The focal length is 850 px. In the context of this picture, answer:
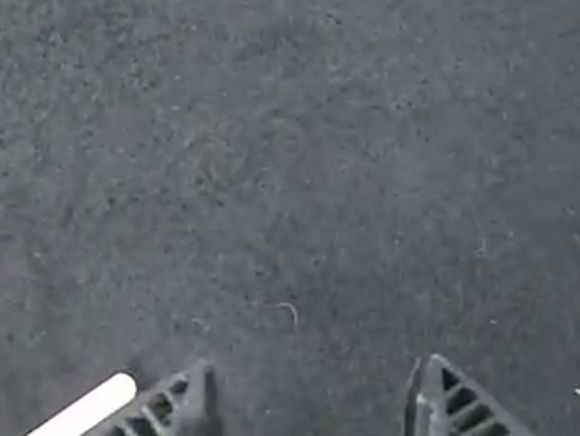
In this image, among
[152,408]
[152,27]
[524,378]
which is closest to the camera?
[152,408]

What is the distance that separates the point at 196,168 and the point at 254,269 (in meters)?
0.03

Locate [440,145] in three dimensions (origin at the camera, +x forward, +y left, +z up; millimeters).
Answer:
(187, -33, 16)

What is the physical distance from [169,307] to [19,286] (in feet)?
0.11

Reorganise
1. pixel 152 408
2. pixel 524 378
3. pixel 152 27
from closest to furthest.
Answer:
pixel 152 408, pixel 524 378, pixel 152 27

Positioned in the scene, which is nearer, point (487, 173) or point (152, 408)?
point (152, 408)

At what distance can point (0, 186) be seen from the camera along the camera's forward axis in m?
0.19

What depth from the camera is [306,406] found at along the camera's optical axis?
170 mm

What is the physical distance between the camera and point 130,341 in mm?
176

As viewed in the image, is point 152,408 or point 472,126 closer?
point 152,408

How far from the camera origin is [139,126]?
194 mm

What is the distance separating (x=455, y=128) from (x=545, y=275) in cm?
3.7

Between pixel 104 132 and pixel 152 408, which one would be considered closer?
pixel 152 408

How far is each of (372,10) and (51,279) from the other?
0.310 feet

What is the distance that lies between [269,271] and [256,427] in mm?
33

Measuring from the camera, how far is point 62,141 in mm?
194

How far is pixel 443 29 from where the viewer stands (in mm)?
197

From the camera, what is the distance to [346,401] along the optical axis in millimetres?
169

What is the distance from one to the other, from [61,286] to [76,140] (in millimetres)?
35

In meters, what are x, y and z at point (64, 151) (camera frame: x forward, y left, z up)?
(0.194, 0.051, 0.015)

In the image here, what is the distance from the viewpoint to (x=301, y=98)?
7.64 inches

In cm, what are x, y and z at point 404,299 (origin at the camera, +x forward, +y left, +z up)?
(17.6, -2.4, -1.7)

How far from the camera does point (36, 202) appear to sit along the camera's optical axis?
0.19 meters
